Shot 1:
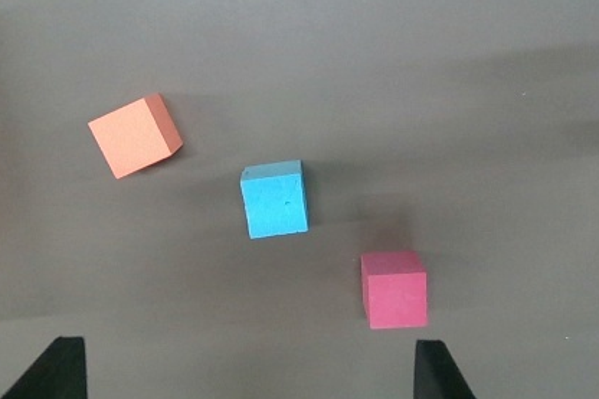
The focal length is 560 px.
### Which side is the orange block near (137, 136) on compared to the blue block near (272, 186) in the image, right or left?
left

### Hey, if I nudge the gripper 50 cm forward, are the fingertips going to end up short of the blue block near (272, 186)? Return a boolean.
False

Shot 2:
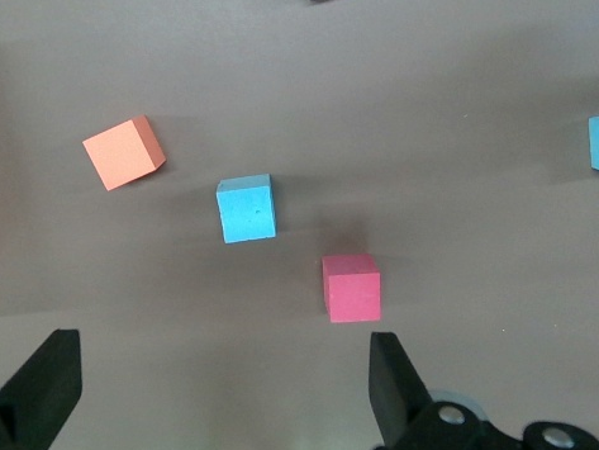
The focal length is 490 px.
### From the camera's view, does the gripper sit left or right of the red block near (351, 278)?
left

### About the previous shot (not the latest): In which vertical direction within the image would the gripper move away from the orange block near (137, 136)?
down

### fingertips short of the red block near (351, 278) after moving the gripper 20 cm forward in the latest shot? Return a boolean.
True

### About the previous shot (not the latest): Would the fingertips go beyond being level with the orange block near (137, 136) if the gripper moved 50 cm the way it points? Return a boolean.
True

